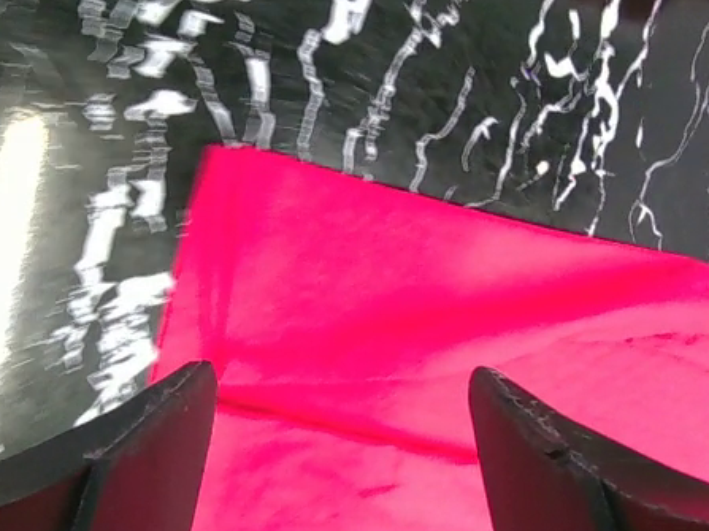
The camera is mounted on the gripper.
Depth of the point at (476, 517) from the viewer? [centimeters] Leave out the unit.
34.5
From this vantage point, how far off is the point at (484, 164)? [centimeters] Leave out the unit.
30.3
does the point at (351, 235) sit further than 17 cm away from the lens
Yes
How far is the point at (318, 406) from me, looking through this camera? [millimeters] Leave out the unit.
300
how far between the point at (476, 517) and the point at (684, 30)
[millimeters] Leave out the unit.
283
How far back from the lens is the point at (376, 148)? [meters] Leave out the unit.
0.285
